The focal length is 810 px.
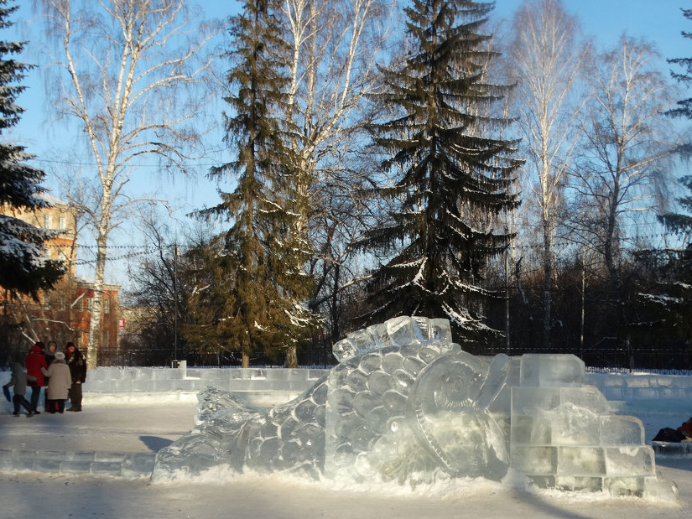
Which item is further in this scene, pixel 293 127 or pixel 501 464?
pixel 293 127

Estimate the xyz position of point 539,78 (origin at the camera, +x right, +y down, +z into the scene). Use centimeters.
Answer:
(821, -768, 3406)

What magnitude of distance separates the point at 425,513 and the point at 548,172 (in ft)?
94.7

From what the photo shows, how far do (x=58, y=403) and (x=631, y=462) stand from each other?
1394 cm

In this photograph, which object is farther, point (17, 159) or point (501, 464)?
point (17, 159)

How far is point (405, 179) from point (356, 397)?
17.5 metres

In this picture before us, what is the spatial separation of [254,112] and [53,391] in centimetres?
1263

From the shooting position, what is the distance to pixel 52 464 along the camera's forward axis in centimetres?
1013

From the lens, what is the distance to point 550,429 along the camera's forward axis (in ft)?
28.0

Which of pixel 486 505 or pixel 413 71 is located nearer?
pixel 486 505

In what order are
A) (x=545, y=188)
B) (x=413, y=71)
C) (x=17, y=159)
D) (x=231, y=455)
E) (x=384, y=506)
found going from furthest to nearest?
(x=545, y=188) → (x=413, y=71) → (x=17, y=159) → (x=231, y=455) → (x=384, y=506)

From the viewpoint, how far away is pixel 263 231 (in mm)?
27302

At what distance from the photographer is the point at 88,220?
2766 centimetres

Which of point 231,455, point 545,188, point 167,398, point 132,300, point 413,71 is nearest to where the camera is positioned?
point 231,455

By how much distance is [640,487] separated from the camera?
826cm

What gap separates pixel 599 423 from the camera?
841cm

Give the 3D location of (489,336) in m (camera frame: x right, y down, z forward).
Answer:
(4.43, 2.38, 24.92)

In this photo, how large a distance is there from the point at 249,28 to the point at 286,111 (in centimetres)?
307

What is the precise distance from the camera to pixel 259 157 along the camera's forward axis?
2741cm

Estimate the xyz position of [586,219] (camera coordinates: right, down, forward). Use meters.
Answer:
(10.81, -1.81, 36.17)

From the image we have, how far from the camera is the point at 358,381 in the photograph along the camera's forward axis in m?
8.94

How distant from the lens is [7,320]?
27067 millimetres

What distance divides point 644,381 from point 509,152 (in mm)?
8769
